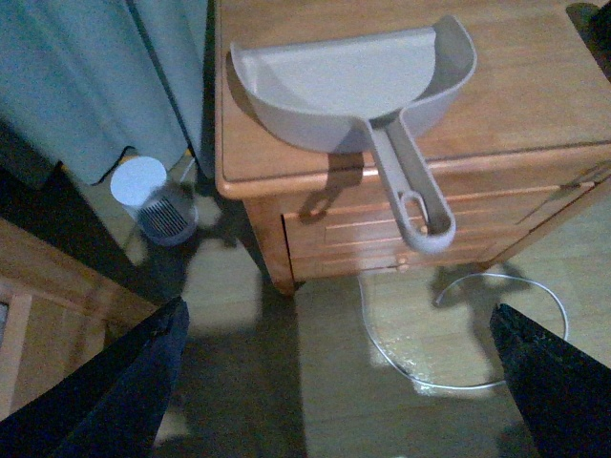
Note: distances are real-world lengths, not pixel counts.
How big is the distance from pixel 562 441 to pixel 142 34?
0.72 m

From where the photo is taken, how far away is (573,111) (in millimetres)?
371

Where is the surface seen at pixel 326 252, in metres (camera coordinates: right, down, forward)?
(0.032, 0.027, 0.560)

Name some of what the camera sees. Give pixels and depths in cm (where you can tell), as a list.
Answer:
- clear ring-rimmed bag [458,334]
- white lid [136,177]: 73.9 cm

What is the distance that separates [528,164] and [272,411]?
599 mm

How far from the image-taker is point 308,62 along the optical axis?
406 mm

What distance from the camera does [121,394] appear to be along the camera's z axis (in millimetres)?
68

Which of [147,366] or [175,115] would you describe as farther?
[175,115]

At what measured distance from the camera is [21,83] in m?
0.63

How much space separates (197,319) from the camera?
787 mm

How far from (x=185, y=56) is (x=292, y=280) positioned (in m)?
0.42

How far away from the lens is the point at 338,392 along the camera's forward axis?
724mm

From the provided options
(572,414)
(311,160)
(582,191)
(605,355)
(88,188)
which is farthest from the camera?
(88,188)

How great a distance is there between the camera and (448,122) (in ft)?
1.21

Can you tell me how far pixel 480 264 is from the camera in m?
0.81

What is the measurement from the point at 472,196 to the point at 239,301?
530mm

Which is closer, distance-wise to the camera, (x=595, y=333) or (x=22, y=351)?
(x=22, y=351)

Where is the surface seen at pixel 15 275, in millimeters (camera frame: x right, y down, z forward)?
(-293, 42, 382)
